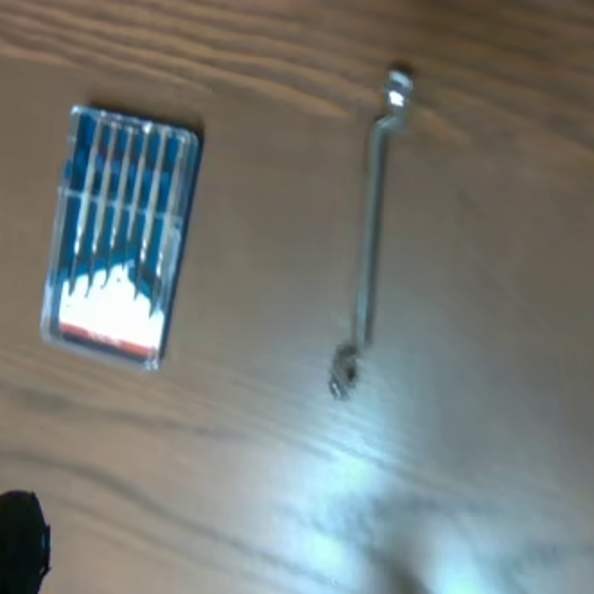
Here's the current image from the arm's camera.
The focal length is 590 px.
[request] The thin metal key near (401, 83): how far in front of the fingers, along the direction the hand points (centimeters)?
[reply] 24.1 cm
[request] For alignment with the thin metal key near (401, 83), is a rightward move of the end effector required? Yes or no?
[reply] Yes
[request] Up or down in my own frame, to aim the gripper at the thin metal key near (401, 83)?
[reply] Up
